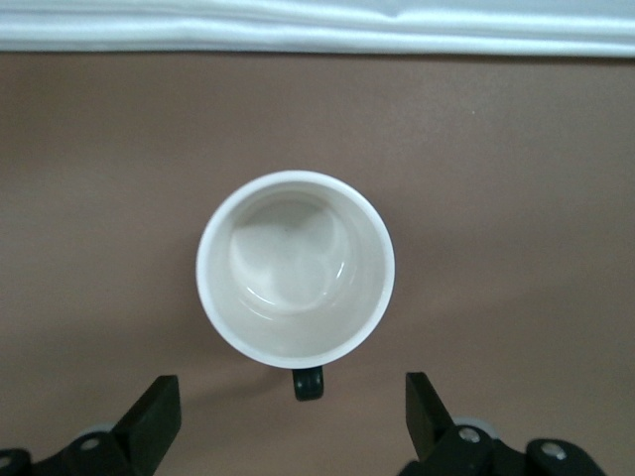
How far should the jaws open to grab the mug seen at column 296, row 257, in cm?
about 9.7 cm
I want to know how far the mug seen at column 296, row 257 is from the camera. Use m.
about 0.258 m
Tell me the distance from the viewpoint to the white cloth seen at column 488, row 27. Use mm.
about 263 mm
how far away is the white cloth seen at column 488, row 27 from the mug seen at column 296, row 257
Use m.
about 0.207 m
